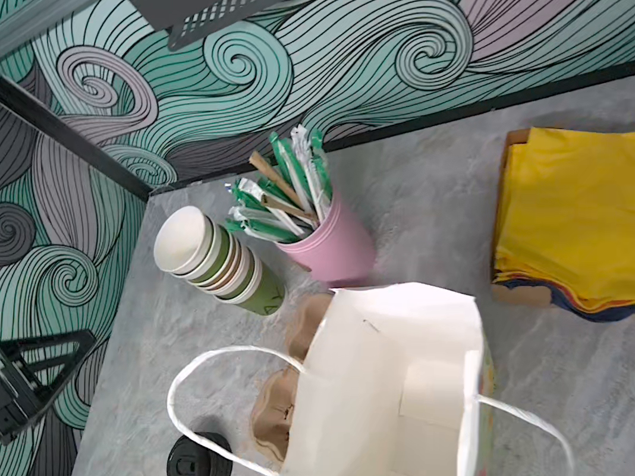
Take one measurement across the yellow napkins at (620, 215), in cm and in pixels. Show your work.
True size: about 21.4 cm
Edge pixels: (620, 133), (620, 319)
Size in pixels = 319 - 133 = 186 px
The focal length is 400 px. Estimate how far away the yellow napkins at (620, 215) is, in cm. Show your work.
Distance from the camera = focal length * true size / size in pixels = 400 * 21.4 / 186 = 46.0 cm
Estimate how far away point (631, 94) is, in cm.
52.4
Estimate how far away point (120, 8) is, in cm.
59.4
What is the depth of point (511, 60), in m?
0.59
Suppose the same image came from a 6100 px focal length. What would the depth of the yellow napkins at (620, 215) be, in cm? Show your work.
Distance from the camera = focal length * true size / size in pixels = 6100 * 21.4 / 186 = 701.8 cm
